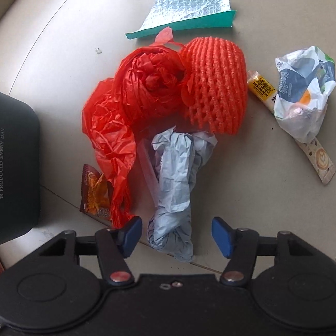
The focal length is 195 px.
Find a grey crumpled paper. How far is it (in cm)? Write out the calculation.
Pixel: (177, 181)
Opposite edges: (161, 252), (186, 133)
Apparent size = √((186 - 161)² + (252 - 133)²) = 122 px
True size ≈ 9.4 cm
Distance from the camera = focal length × true size / apparent size = 195 × 9.4 / 122 = 15.0 cm
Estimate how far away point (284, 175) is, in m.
0.172
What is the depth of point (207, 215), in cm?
18.2
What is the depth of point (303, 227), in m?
0.169
